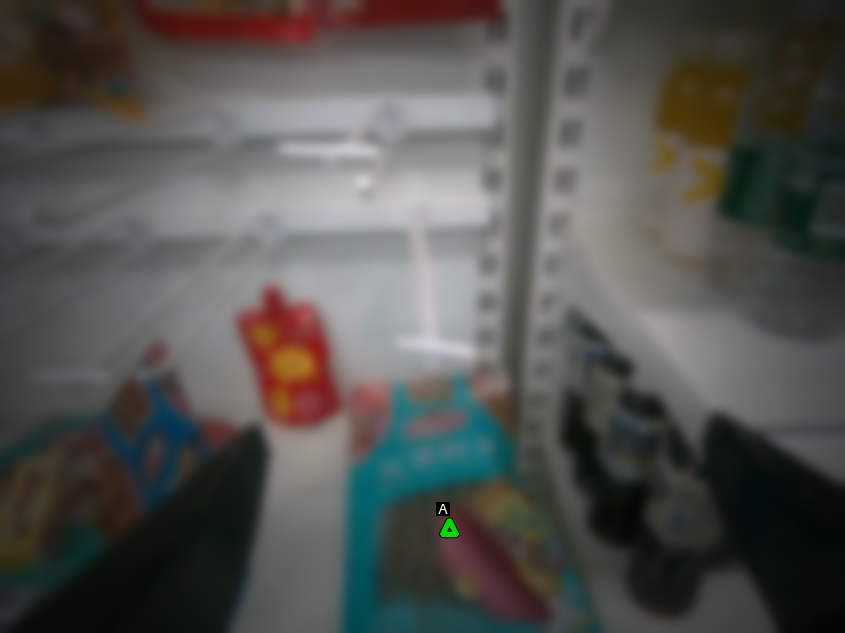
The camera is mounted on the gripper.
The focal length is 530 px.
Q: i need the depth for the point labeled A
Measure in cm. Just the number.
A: 46.2
